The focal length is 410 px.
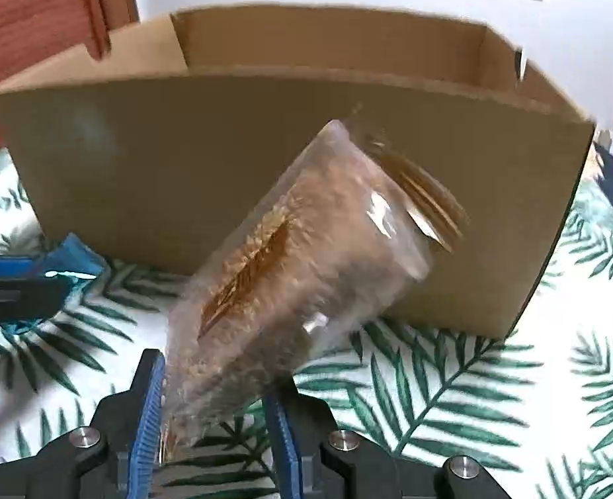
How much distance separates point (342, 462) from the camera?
0.238 feet

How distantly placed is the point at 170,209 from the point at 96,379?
0.10 meters

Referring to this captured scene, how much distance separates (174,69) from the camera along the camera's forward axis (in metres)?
0.36

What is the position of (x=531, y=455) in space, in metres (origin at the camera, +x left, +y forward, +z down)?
(-0.110, 0.150, 0.091)

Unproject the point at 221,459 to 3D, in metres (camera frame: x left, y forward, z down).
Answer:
(0.032, 0.151, 0.087)

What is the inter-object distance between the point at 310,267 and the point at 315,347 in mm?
20

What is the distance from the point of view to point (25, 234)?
0.26 metres

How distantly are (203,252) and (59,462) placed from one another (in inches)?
6.23

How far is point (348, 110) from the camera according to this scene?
0.467 feet

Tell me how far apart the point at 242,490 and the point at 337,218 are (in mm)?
120

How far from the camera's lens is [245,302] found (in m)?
0.10

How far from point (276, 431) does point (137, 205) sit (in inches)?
6.10

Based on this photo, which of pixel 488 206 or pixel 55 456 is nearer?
pixel 55 456

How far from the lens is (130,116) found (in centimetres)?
16.3

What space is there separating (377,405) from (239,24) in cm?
33.9

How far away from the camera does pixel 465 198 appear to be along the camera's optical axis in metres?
0.15

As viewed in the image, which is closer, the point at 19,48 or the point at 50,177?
the point at 50,177

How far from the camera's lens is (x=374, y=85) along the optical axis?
5.26 inches

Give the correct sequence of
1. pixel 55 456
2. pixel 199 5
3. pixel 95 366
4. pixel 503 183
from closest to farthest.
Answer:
pixel 55 456 → pixel 503 183 → pixel 95 366 → pixel 199 5

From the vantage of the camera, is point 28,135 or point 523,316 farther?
point 523,316

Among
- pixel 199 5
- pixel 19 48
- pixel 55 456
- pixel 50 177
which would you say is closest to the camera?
pixel 55 456

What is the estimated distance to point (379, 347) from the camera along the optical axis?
0.20 m

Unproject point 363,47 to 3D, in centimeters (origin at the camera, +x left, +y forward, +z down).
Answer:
(-5.9, 33.1, -17.8)
